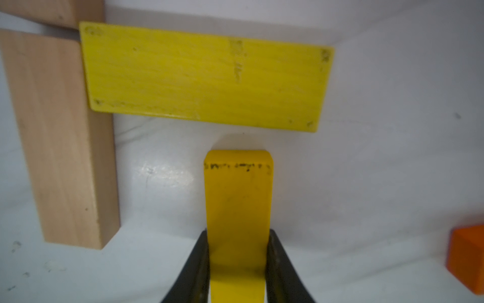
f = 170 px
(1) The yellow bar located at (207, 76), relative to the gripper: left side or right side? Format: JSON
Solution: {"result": "left"}
